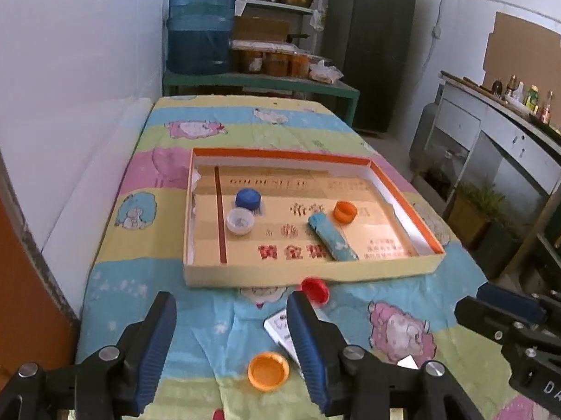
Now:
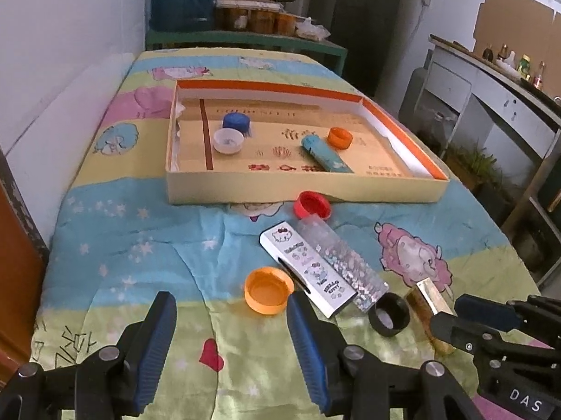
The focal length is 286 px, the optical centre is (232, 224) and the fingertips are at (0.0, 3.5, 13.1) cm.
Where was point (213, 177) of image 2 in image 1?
[226, 270]
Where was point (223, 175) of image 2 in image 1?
[235, 267]
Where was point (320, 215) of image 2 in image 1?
[319, 301]
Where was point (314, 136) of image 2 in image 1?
[321, 213]
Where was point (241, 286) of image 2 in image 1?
[246, 367]
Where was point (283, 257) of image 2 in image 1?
[283, 342]
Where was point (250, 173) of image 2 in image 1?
[258, 263]
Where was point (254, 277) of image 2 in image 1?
[256, 360]
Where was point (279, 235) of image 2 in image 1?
[280, 322]
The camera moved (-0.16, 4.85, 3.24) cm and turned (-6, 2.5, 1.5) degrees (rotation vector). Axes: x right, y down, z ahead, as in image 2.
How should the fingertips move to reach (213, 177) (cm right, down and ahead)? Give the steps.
In image 1: (226, 270)
Lens distortion: small
Without the rotation = (226, 270) rotated by (6, -2.5, -1.5) degrees = (214, 240)
Disparity in y = 240 − 177 = 63 px
Pixels from centre = 240 − 224 = 16 px
Depth = (focal length × move down − pixels from centre × move ahead) ÷ disparity = (286 × 4.85 − 16 × 3.24) ÷ 63 = (1387.1 − 51.84) ÷ 63 = 1335.26 ÷ 63 = 21.2 cm
Right of the camera = (x − centre x) × depth ÷ focal length = (213 − 232) × 21.2 ÷ 286 = -1.4 cm
Down from the camera = (y − centre y) × depth ÷ focal length = (177 − 224) × 21.2 ÷ 286 = -3.5 cm
From the fingertips = (right, down, depth) − fingertips = (-1.4, -3.5, 21.2) − (0.0, 3.5, 13.1) = (-1.4, -7.0, 8.1) cm
If I closed now, would that point be between the fingertips? no
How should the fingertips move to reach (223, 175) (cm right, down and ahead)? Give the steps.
In image 1: (235, 267)
Lens distortion: small
Without the rotation = (235, 267) rotated by (6, -2.5, -1.5) degrees = (223, 237)
Disparity in y = 237 − 175 = 62 px
Pixels from centre = 237 − 224 = 13 px
Depth = (focal length × move down − pixels from centre × move ahead) ÷ disparity = (286 × 4.85 − 13 × 3.24) ÷ 62 = (1387.1 − 42.12) ÷ 62 = 1344.98 ÷ 62 = 21.7 cm
Right of the camera = (x − centre x) × depth ÷ focal length = (223 − 232) × 21.7 ÷ 286 = -0.7 cm
Down from the camera = (y − centre y) × depth ÷ focal length = (175 − 224) × 21.7 ÷ 286 = -3.7 cm
From the fingertips = (right, down, depth) − fingertips = (-0.7, -3.7, 21.7) − (0.0, 3.5, 13.1) = (-0.7, -7.2, 8.6) cm
If I closed now, would that point be between the fingertips? no
